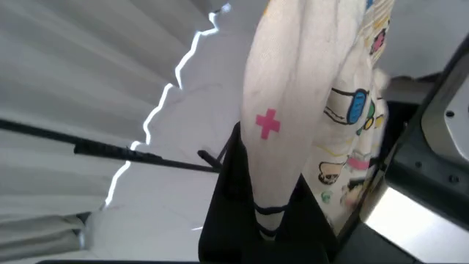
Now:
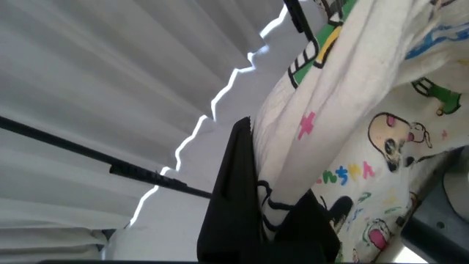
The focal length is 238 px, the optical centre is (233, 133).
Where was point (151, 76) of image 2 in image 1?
[104, 45]
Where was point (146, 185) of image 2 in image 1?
[116, 163]
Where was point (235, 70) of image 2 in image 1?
[197, 33]
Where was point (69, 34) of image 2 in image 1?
out of view
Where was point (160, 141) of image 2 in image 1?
[125, 116]
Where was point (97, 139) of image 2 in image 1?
[53, 120]
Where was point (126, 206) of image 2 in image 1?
[99, 187]
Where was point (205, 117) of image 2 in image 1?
[170, 86]
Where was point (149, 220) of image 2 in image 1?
[126, 197]
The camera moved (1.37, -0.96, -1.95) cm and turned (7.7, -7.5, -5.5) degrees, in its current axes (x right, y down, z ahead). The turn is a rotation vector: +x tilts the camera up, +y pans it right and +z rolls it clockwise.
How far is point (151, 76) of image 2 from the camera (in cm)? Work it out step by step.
In image 1: (104, 45)
Lens distortion: small
With the camera's turn undone = (104, 45) rotated by (-7.7, 7.5, 5.5) degrees = (153, 74)
Shift in x = 153 - 151 = 2 px, too small to triangulate
Depth ≈ 125.8 cm
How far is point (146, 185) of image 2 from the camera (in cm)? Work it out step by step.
In image 1: (116, 163)
Lens distortion: small
With the camera's turn undone = (116, 163) rotated by (-7.7, 7.5, 5.5) degrees = (147, 184)
Shift in x = 147 - 146 = 1 px, too small to triangulate
Depth ≈ 159.5 cm
